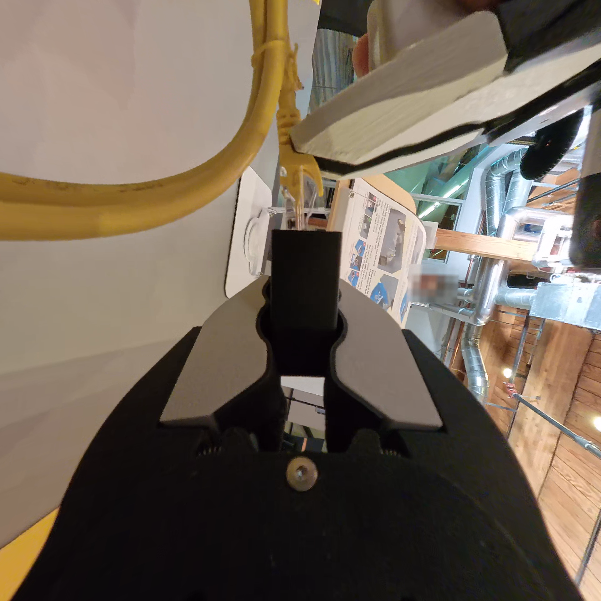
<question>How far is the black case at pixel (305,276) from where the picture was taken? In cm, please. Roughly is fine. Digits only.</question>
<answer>8</answer>
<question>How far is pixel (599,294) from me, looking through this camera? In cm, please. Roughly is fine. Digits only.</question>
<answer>173</answer>
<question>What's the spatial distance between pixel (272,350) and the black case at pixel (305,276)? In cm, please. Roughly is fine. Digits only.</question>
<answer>3</answer>
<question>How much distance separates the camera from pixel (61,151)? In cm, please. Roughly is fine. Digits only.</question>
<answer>16</answer>
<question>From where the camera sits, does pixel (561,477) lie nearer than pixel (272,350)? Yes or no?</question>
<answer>No.</answer>
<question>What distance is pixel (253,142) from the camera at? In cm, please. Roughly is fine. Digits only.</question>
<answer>7</answer>
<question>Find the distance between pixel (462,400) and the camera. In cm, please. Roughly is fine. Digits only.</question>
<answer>7</answer>
